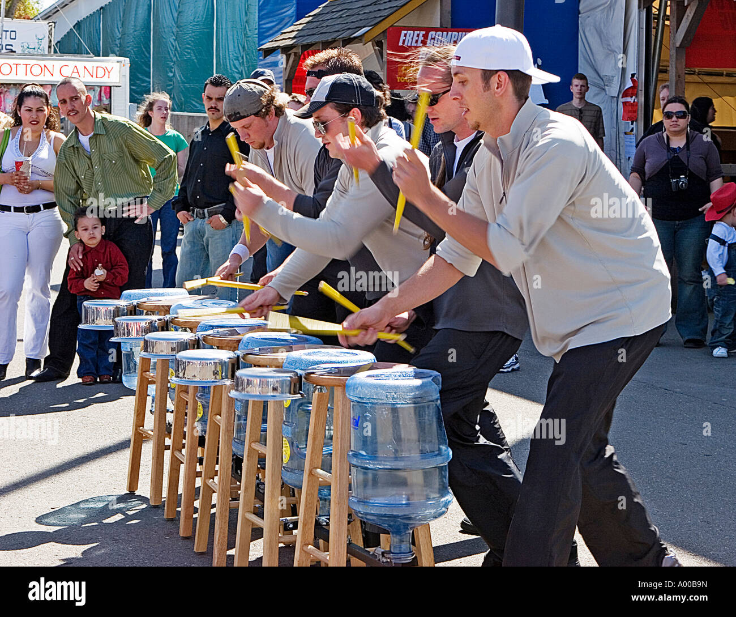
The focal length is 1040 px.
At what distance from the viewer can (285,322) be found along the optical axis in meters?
4.44

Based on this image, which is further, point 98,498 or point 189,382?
point 98,498

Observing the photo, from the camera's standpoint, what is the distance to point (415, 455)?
3320 millimetres

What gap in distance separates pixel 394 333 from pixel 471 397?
1.35 feet

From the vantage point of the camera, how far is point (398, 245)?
401 centimetres

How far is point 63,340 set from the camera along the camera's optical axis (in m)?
7.87

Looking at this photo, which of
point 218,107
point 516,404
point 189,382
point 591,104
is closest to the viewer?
point 189,382

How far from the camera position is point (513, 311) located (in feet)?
12.4

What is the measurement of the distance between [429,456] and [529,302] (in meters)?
0.59

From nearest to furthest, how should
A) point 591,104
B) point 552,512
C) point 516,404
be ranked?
1. point 552,512
2. point 516,404
3. point 591,104

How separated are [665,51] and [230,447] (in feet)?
44.6

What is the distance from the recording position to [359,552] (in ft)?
11.7

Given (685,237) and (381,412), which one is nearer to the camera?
(381,412)

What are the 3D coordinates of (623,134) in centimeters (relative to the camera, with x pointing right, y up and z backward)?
(330, 224, -1347)

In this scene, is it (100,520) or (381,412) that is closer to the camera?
(381,412)

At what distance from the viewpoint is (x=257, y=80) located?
199 inches

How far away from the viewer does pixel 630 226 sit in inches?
123

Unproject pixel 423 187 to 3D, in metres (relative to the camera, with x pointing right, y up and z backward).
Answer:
(0.16, 0.35, -3.01)

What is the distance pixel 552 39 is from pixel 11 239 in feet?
31.6

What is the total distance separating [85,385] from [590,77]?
9.24 m

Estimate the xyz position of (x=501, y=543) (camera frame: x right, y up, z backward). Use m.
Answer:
(0.49, -0.86, -3.80)

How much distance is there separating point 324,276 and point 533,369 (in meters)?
3.61

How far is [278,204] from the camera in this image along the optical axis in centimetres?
402
